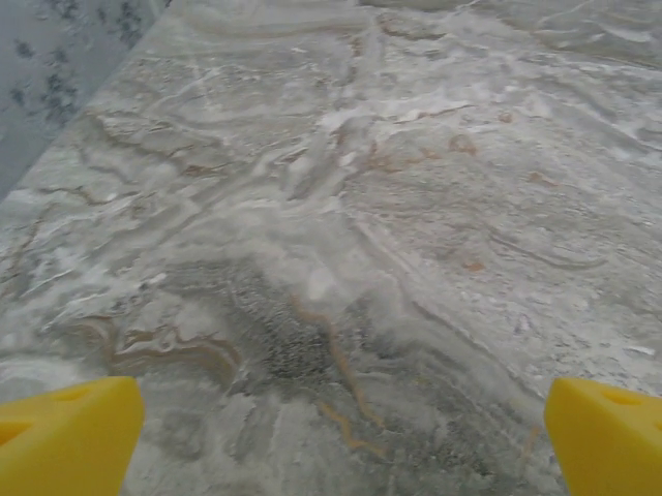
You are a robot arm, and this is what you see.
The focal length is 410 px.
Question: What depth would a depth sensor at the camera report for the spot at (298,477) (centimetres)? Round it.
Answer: 13 cm

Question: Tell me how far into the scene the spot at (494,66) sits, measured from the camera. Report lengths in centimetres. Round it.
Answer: 25 cm

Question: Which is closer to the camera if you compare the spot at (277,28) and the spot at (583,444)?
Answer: The spot at (583,444)

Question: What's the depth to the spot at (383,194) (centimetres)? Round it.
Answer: 20 cm

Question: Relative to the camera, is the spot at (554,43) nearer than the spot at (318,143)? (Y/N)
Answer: N

